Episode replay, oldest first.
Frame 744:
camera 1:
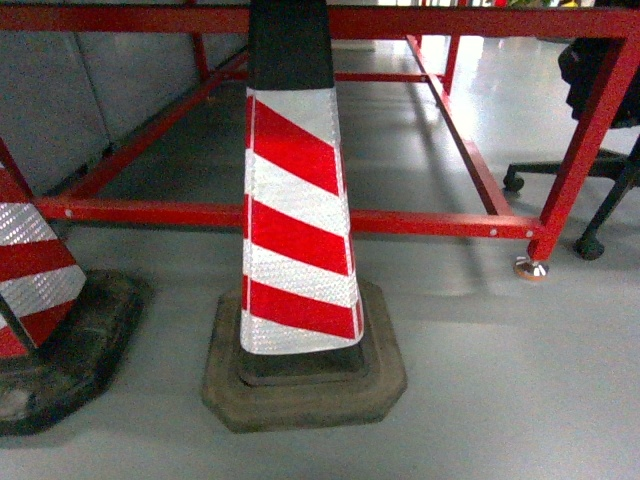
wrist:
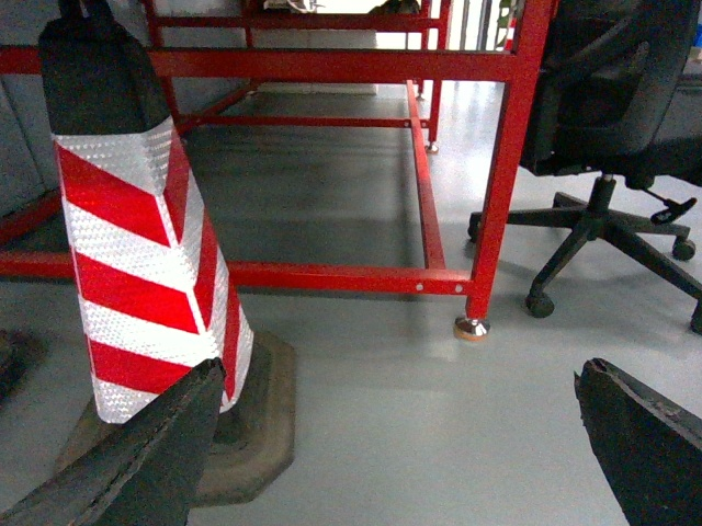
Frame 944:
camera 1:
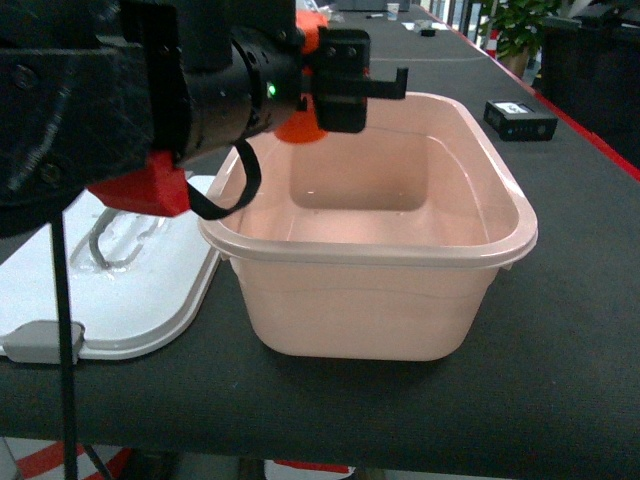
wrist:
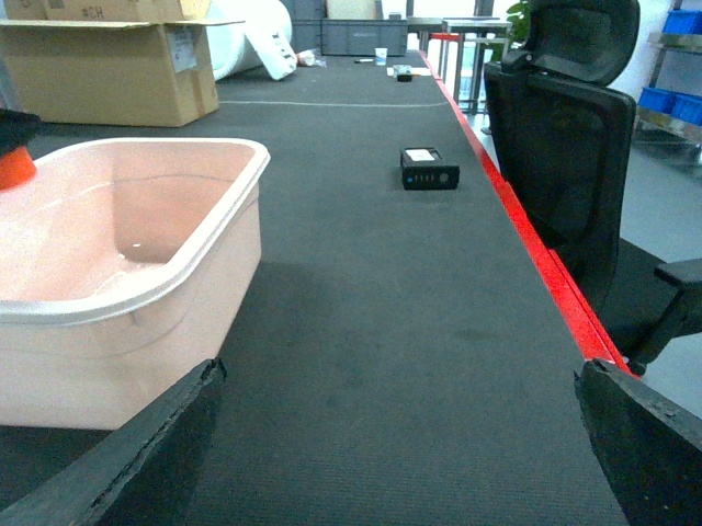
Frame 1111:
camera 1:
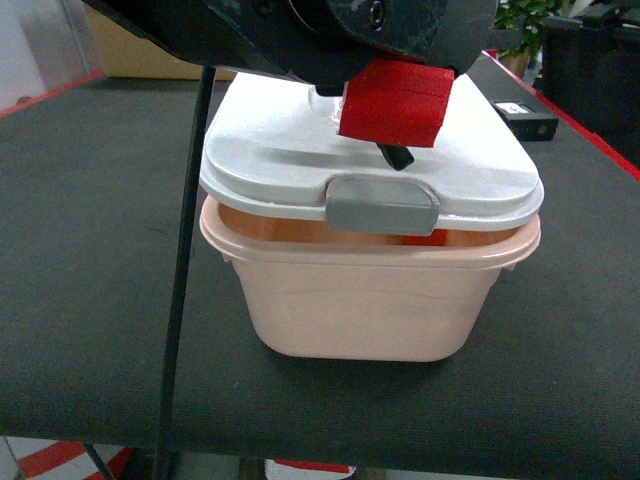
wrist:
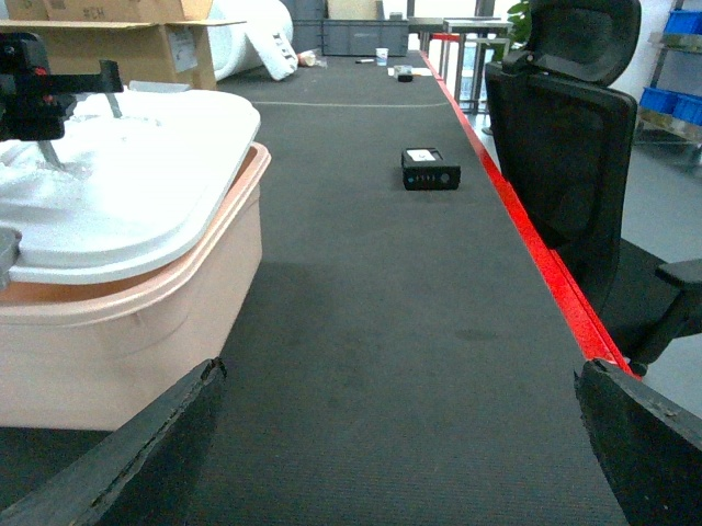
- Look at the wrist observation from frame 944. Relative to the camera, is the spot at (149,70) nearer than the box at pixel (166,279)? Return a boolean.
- false
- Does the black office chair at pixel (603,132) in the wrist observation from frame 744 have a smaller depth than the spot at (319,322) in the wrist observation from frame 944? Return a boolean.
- false
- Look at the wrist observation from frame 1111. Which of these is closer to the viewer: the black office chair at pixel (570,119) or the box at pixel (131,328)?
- the box
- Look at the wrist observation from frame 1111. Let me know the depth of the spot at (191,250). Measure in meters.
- 0.287 metres
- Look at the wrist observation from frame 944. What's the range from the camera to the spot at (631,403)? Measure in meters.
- 0.081 metres
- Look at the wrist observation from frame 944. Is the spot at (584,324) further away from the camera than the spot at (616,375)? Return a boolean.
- true
